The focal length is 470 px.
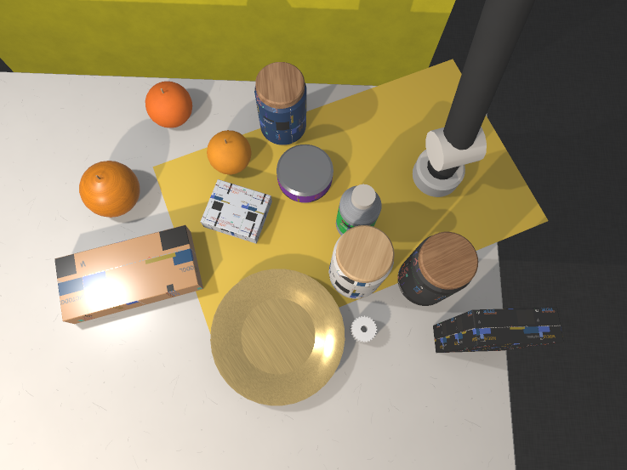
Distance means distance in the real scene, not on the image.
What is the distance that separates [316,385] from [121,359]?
0.27m

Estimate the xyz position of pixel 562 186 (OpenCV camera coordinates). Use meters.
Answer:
(0.822, -0.160, 1.584)

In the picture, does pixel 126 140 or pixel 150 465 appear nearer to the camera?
pixel 150 465

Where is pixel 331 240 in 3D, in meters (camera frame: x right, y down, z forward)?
(0.026, 0.009, 0.710)

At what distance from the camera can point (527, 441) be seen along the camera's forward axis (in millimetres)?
1356

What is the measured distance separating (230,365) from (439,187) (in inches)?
15.39

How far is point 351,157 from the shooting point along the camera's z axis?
750 millimetres

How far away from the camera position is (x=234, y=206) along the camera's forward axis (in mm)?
694

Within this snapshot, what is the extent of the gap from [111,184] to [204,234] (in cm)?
14.7

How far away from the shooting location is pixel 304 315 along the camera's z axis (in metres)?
0.67

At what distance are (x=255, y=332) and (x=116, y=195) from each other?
0.892 feet

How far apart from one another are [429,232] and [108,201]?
0.47 metres

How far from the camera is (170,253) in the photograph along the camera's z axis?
662 millimetres

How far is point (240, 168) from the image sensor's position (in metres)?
0.70

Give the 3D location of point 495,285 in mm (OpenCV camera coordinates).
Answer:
(264, 73, 697)

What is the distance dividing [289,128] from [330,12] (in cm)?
49.9

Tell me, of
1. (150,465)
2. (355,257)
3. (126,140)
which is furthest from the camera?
(126,140)

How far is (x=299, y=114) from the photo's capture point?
68.2 cm

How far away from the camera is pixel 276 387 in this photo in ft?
2.09

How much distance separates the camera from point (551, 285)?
1.49 metres

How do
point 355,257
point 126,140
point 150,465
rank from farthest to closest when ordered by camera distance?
point 126,140, point 150,465, point 355,257
